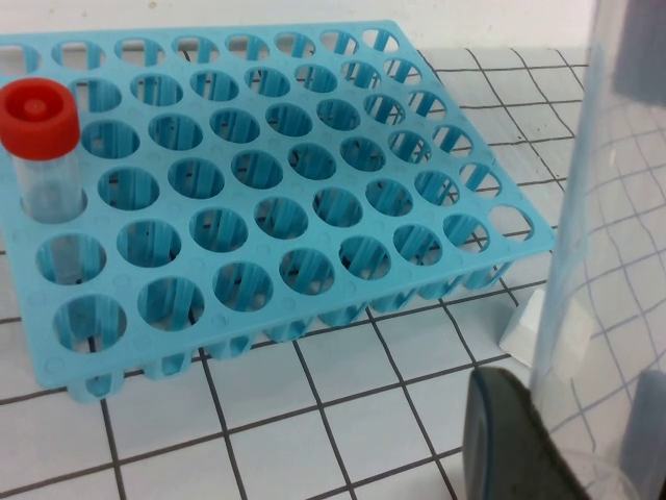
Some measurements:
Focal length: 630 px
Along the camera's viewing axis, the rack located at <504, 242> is 35.7 centimetres out.
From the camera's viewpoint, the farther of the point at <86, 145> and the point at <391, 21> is the point at <391, 21>.
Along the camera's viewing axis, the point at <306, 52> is 44.5 centimetres out.
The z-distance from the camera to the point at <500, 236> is 35.9 centimetres.
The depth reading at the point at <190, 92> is 36.6 centimetres.
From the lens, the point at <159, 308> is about 29.8 centimetres away.
